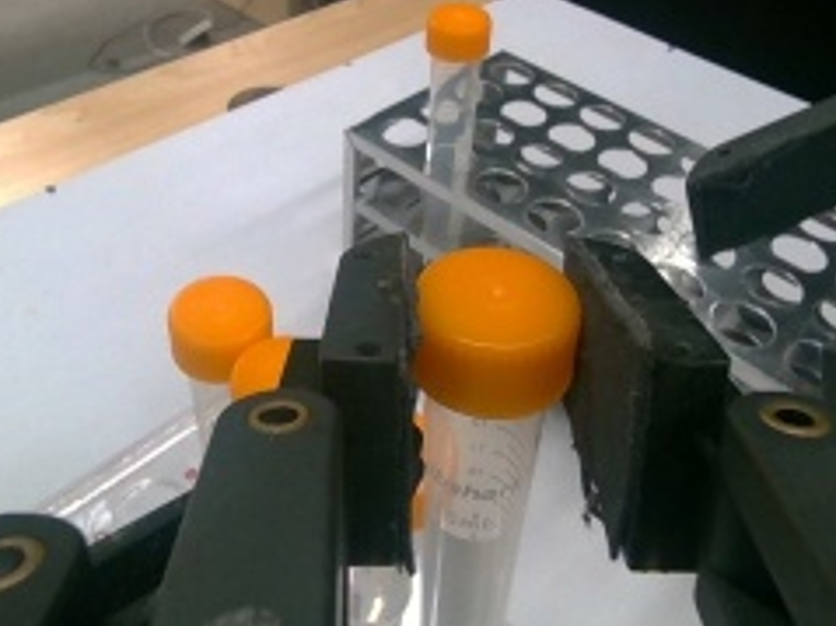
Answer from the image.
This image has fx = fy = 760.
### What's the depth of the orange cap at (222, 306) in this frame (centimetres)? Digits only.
15.3

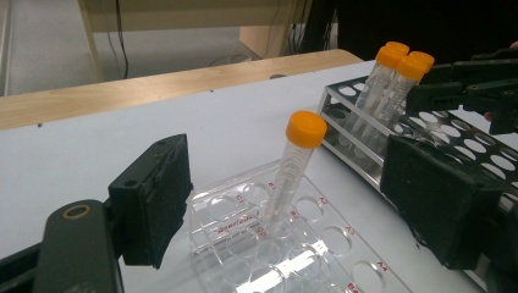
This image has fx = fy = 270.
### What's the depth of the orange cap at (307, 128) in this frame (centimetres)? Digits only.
14.0

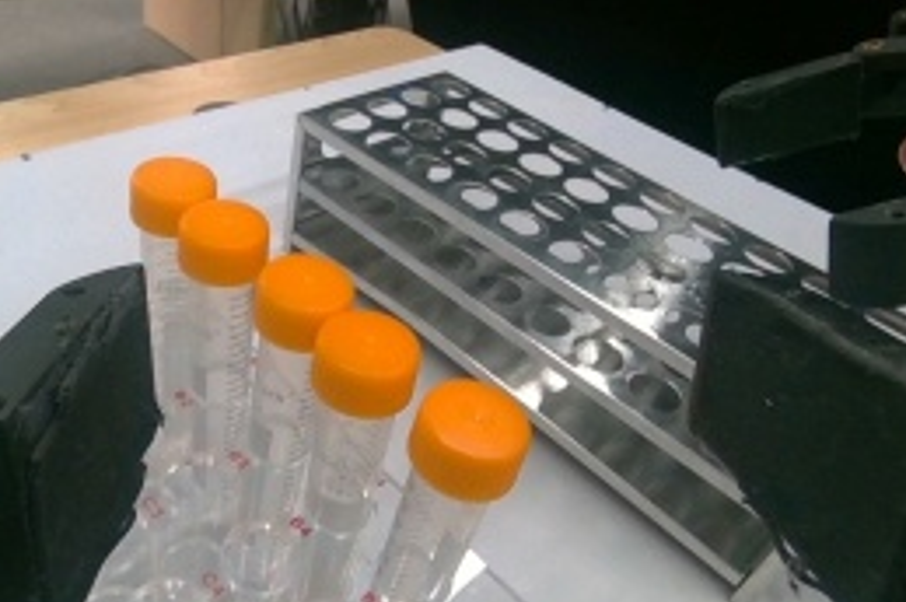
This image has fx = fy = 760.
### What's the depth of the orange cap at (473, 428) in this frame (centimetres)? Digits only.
13.4

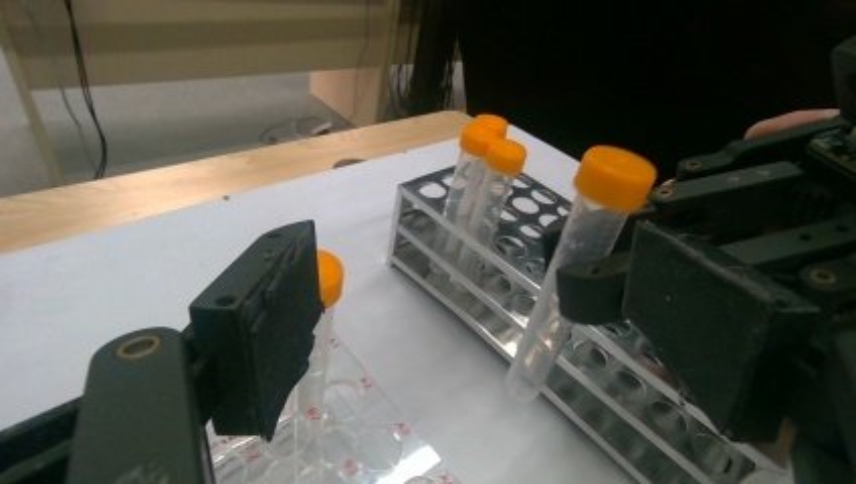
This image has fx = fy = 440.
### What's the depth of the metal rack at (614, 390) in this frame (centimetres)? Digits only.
22.6

